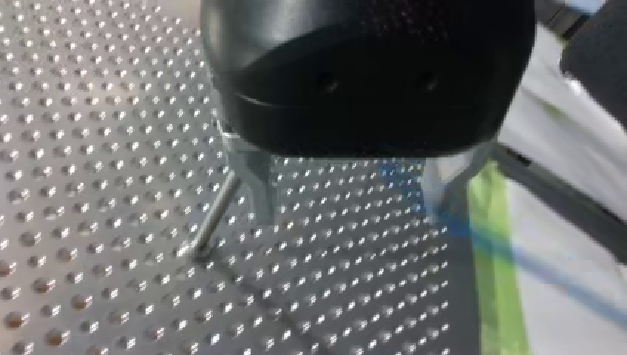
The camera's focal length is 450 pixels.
When the spot at (320,224) and the thin upright post located at (215,218) are compared by distance to the camera, the closer is the thin upright post located at (215,218).
Between the spot at (593,105) and the spot at (104,132), the one closer to the camera is the spot at (104,132).
The distance between the lens and the spot at (156,124) is 33 cm.
From where the picture was taken, the spot at (589,53) is about 97 cm away.
The distance separating the thin upright post located at (215,218) and the spot at (156,124) is roughly 11 cm.
Seen from the camera, the spot at (176,312) lies at a depth of 25 cm.
